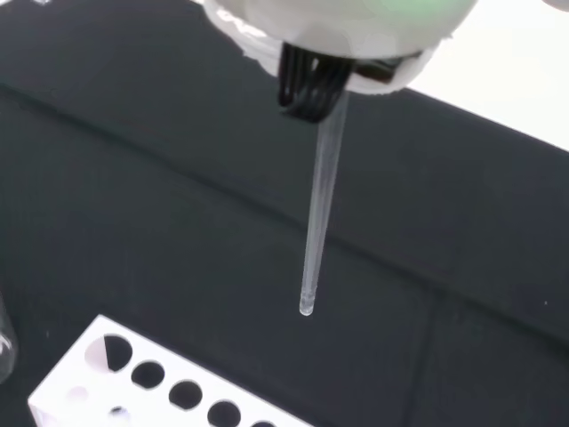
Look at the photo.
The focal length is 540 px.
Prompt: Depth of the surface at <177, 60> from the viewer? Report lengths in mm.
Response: 776mm

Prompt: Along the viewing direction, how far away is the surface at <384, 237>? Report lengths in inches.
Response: 24.4in

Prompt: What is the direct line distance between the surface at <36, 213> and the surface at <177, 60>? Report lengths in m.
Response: 0.324m

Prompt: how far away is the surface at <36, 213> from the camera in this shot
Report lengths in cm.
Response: 55.6cm

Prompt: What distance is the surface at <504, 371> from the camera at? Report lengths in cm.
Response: 52.9cm

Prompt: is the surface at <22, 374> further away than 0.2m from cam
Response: yes

